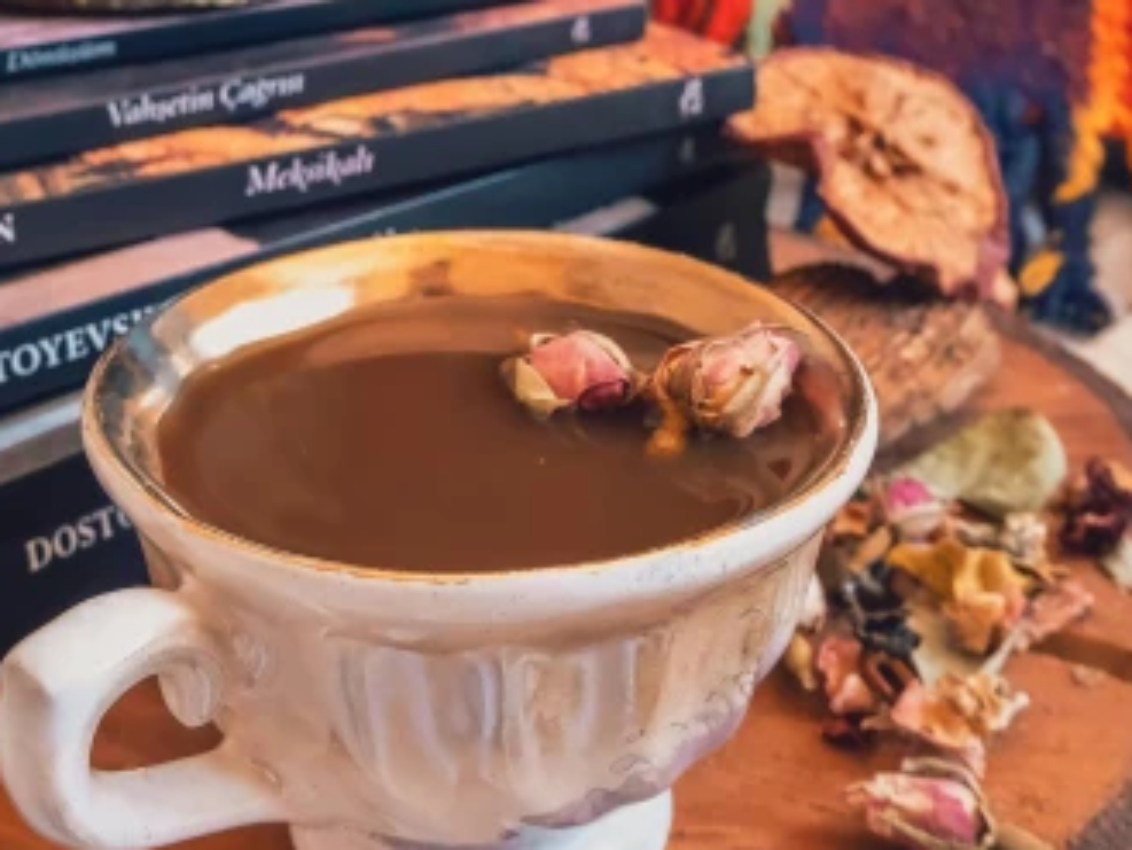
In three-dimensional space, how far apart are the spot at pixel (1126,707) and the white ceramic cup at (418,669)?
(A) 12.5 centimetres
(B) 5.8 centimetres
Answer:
(A)
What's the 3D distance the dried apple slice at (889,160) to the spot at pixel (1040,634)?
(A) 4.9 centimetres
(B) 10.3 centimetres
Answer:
(B)
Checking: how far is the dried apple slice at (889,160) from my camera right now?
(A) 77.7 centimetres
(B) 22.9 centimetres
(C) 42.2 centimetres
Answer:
(C)
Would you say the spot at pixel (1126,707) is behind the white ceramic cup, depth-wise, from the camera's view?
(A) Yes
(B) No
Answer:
(A)
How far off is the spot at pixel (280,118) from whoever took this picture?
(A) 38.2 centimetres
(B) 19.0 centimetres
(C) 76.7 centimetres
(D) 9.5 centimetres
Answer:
(A)
